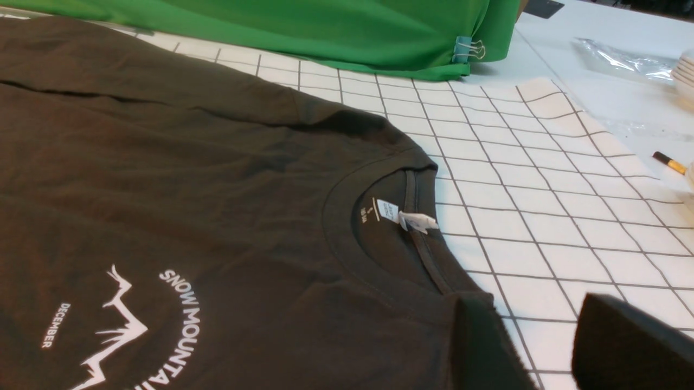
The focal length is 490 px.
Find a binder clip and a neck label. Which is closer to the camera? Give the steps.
Binder clip: at (468, 50), depth ~ 66.7 cm
Neck label: at (415, 219), depth ~ 38.4 cm
Comparison: 38.4 < 66.7
Answer: neck label
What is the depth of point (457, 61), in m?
0.674
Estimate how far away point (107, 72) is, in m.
0.489
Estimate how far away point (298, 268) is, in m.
0.334
